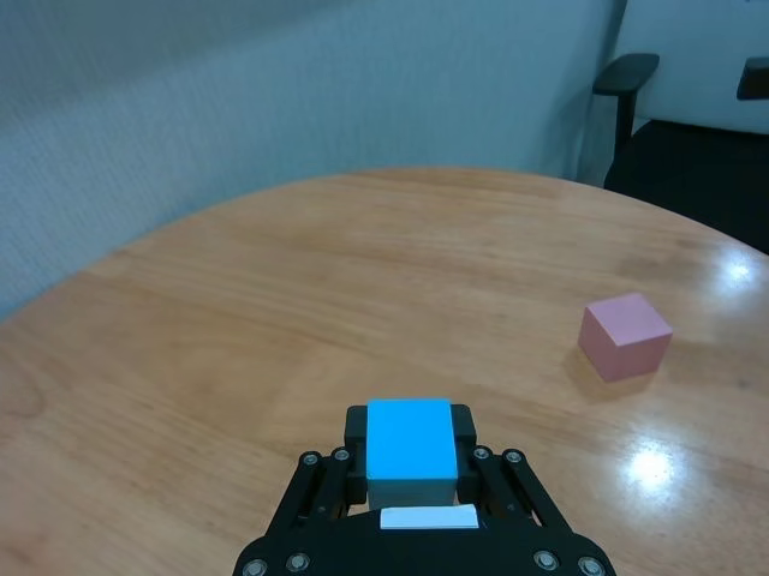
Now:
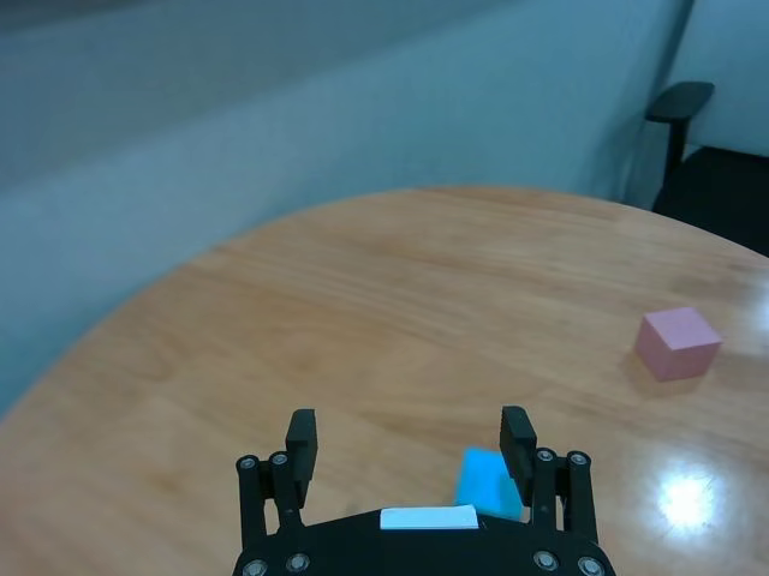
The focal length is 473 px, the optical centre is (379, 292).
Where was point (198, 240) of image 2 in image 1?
[93, 244]
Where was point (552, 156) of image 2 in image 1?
[500, 135]
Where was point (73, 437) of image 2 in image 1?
out of view
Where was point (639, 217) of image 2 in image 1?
[583, 194]
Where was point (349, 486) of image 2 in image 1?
[243, 537]
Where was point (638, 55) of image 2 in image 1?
[583, 27]
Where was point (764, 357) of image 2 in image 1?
[719, 344]
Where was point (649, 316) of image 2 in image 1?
[592, 306]
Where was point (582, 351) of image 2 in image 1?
[520, 349]
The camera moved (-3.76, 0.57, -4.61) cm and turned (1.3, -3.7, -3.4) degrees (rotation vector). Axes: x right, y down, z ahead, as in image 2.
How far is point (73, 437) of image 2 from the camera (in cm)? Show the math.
In image 1: out of view, so can't triangulate
Estimated depth ~ 31.0 cm
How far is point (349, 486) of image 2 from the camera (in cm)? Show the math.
In image 1: (243, 537)
Lens distortion: small
Corrected for the turn = (243, 537) rotated by (-1.3, 3.7, 3.4) degrees = (260, 539)
Disparity in x = 260 - 349 = -89 px
Pixels from centre = 260 - 379 = -119 px
Depth = (focal length * move right - pixels from centre * move ahead) / disparity = (473 * (-3.76) - (-119) * (-4.61)) / (-89) = (-1778.48 - 548.59) / (-89) = -2327.07 / (-89) = 26.1 cm
